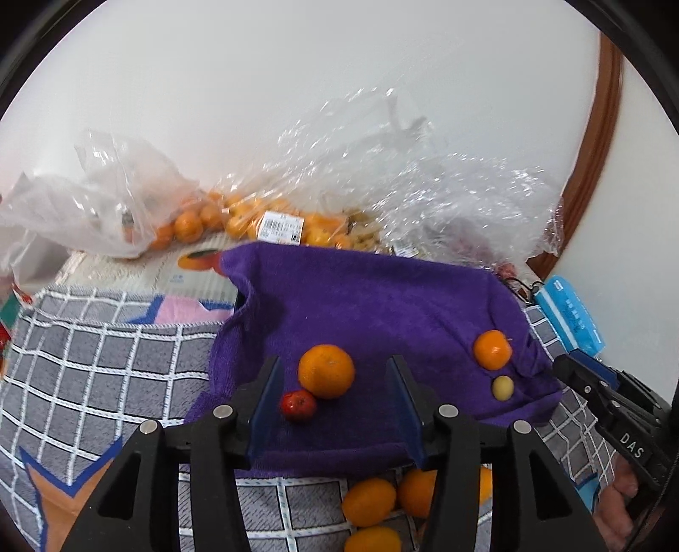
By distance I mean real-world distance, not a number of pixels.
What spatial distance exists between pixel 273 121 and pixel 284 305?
26.2 cm

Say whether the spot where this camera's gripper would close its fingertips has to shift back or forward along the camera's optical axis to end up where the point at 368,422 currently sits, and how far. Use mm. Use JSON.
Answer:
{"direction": "forward", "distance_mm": 50}

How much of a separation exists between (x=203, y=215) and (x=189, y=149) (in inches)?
4.61

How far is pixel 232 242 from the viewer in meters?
0.315

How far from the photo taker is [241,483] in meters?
0.129

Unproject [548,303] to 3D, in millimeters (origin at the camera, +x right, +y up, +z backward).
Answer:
(357, -14, -330)

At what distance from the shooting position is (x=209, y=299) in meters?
0.236

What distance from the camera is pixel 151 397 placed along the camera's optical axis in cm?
15.1

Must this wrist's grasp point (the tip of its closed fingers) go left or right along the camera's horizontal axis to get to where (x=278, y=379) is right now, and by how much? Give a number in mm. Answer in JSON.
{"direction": "left", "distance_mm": 24}

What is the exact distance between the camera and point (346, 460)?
0.130 metres

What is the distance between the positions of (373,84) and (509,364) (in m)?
0.411

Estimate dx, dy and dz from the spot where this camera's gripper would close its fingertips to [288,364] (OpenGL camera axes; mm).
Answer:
(-37, -21, -74)

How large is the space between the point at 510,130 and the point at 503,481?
53.7cm

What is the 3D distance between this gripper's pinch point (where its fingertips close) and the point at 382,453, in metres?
0.068

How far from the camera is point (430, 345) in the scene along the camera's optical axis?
0.252 metres

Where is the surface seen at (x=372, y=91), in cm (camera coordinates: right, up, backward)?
(4.1, 22.0, -21.8)

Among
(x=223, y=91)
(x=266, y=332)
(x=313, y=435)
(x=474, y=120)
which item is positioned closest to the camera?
(x=313, y=435)

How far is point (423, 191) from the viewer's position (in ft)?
0.999

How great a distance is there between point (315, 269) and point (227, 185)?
177 mm

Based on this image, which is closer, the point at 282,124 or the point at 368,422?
the point at 368,422

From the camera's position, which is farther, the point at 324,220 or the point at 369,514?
the point at 324,220

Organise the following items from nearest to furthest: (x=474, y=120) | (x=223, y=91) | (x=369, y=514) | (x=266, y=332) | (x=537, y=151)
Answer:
(x=369, y=514) → (x=266, y=332) → (x=223, y=91) → (x=474, y=120) → (x=537, y=151)

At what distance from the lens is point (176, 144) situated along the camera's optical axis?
0.944 feet

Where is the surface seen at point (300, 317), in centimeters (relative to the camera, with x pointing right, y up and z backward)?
(-3.3, -2.1, -24.3)

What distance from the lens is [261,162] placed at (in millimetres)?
279

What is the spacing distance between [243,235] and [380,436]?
0.278 metres
